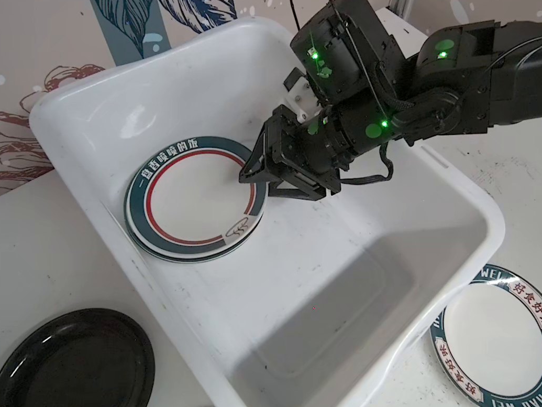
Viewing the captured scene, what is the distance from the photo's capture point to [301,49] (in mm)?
304

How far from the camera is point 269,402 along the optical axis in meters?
0.374

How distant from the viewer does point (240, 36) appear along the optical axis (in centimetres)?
49.8

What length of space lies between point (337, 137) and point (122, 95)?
266 mm

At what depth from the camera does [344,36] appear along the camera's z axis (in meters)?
0.285

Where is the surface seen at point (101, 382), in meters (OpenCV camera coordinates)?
(-0.174, 0.175, 0.387)

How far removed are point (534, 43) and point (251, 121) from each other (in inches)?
16.27

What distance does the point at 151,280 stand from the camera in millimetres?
301

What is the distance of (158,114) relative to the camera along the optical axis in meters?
0.499

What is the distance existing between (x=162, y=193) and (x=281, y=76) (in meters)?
0.222

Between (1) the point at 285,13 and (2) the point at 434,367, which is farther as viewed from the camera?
(1) the point at 285,13

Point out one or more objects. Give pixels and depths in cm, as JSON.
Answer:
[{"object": "black plate", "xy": [69, 391], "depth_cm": 38.4}, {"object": "plastic bin", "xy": [307, 255], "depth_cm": 46.9}]

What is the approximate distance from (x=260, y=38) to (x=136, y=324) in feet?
1.230

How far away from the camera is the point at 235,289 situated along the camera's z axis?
44.4cm

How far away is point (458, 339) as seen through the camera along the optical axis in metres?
0.407

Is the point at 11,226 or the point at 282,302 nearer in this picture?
the point at 282,302

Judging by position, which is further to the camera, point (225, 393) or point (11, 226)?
point (11, 226)

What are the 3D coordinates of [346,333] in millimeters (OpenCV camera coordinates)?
(93, 147, 411)
